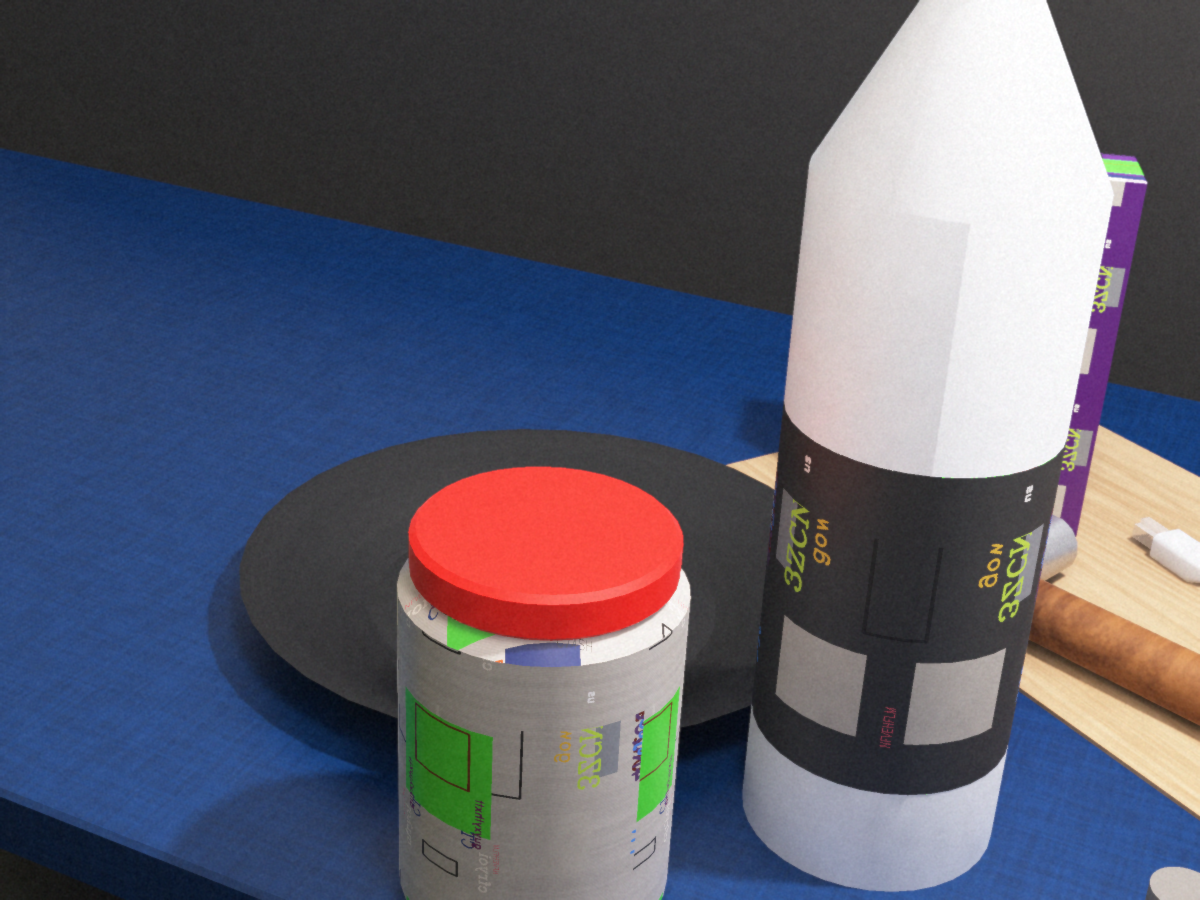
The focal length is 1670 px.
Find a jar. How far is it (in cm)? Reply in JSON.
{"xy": [539, 689], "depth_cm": 46.5}
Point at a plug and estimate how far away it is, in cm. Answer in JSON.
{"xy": [1170, 548], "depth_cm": 74.9}
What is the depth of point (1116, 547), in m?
0.77
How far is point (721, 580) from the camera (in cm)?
71.8
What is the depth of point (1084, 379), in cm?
74.2
